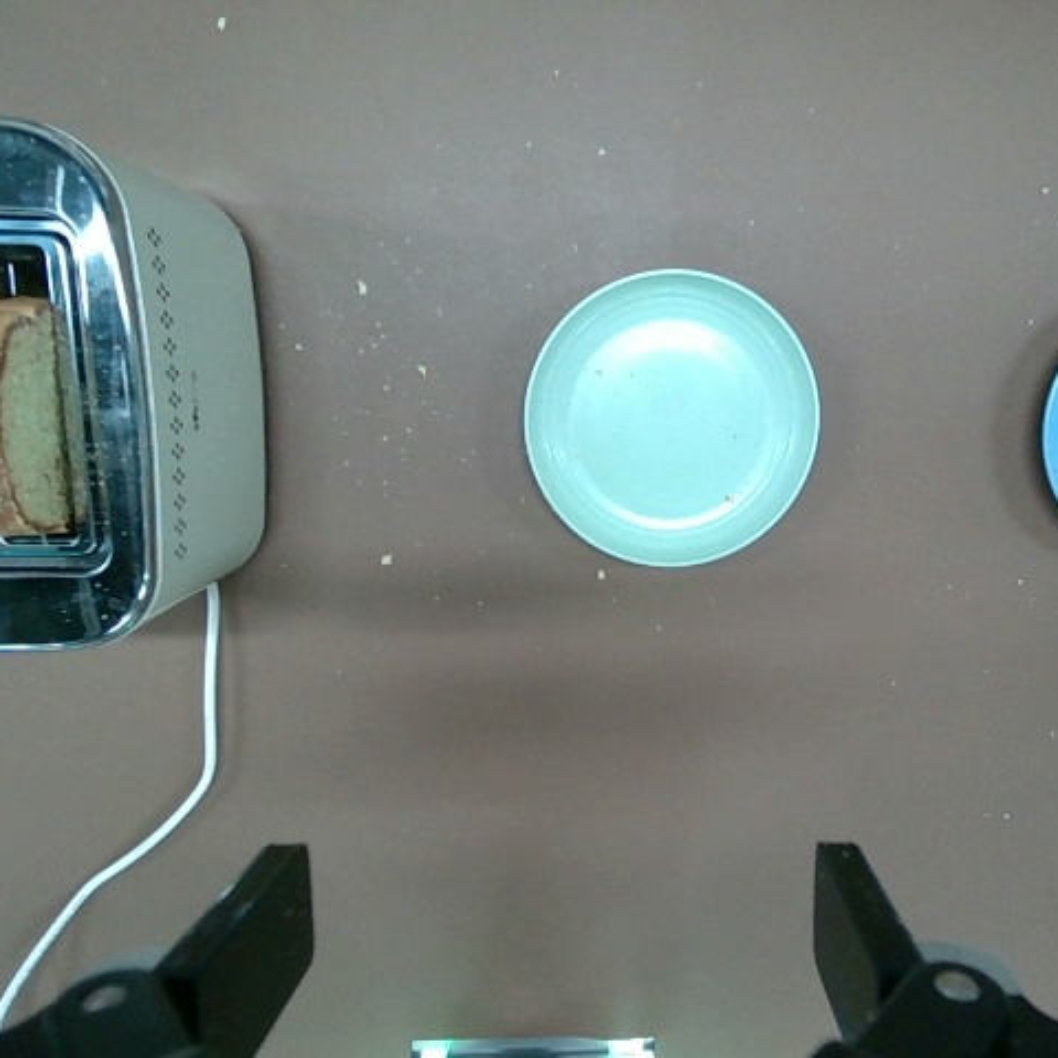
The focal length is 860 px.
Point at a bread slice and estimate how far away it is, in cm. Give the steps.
Location: (7, 342)
Edges: (0, 301), (20, 534)
Span in pixels = √((20 - 0)² + (534 - 301)²) = 234 px
Real span ≈ 10.2 cm
Distance from the camera = focal length × real span / span in pixels = 860 × 10.2 / 234 = 37.5 cm
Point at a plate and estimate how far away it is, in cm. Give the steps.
Location: (673, 395)
Edges: (672, 270), (672, 565)
Span in pixels = 565 - 270 = 295 px
Real span ≈ 19.9 cm
Distance from the camera = focal length × real span / span in pixels = 860 × 19.9 / 295 = 58.0 cm
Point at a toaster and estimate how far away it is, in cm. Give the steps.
Location: (18, 210)
Edges: (85, 146), (85, 644)
Span in pixels = 644 - 146 = 498 px
Real span ≈ 23.6 cm
Distance from the camera = focal length × real span / span in pixels = 860 × 23.6 / 498 = 40.8 cm
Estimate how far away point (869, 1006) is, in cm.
11.5
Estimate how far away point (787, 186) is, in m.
0.570
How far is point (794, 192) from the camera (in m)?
0.571
